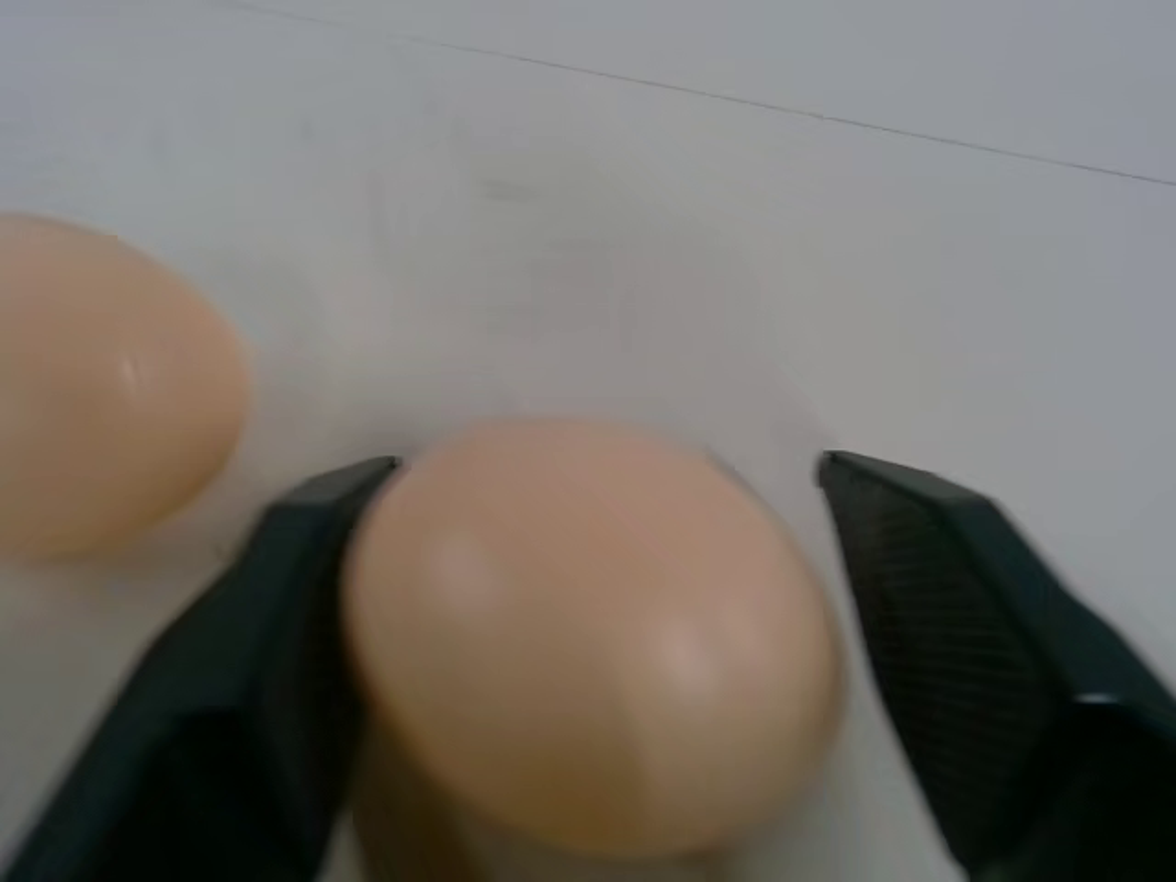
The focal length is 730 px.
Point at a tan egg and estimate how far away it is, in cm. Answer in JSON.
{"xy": [594, 638], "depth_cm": 6.2}
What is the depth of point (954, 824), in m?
0.068
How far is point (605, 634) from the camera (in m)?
0.062
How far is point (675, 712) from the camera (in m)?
0.061
